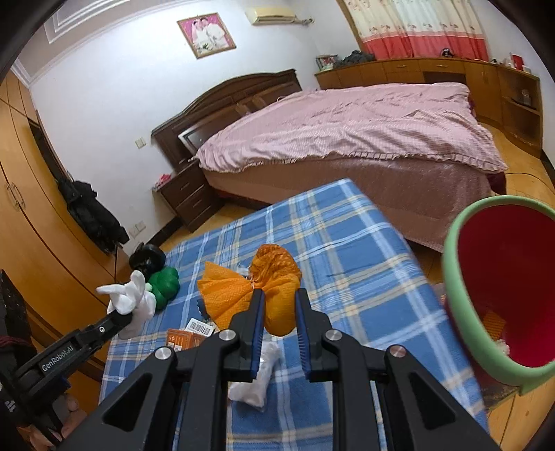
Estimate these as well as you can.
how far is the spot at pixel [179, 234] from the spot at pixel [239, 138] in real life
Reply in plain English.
roughly 3.5 feet
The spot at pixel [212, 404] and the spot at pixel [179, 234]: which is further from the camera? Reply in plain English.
The spot at pixel [179, 234] sits farther back.
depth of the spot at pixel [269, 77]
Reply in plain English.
About 6.9 feet.
